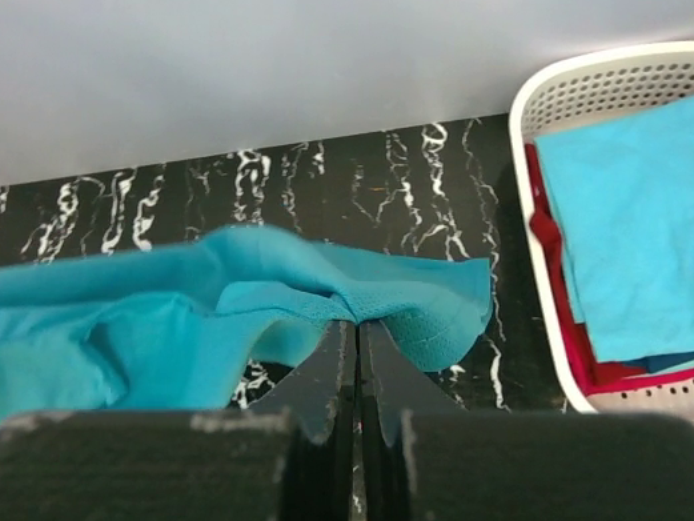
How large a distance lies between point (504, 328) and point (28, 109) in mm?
516

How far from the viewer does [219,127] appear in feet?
1.871

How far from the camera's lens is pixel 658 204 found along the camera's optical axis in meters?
0.421

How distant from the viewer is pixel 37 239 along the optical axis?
635 millimetres

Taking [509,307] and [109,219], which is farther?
[109,219]

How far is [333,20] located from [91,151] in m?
0.337

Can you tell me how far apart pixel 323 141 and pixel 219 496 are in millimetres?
594

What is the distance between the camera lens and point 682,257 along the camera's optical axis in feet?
1.340

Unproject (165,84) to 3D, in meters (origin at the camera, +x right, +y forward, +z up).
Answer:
(-0.172, 0.498, 0.167)

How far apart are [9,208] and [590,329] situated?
0.673m

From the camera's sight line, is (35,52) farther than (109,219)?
No

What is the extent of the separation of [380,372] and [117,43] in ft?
1.464

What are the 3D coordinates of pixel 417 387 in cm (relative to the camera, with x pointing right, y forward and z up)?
(1.2, 9.0, -2.2)

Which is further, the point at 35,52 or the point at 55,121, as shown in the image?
the point at 55,121

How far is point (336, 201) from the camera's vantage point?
579 mm

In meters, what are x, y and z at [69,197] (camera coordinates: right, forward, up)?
(-0.339, 0.644, 0.077)

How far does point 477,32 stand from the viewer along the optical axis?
0.452 meters

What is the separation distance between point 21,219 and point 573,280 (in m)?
0.632

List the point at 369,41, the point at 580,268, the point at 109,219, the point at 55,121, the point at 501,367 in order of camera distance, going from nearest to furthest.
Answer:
the point at 580,268 → the point at 369,41 → the point at 501,367 → the point at 55,121 → the point at 109,219

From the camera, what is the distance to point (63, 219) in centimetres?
63.7

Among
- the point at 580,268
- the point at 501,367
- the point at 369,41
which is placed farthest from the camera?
the point at 501,367

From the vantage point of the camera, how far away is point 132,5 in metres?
0.403

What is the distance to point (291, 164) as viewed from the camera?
60.4 cm
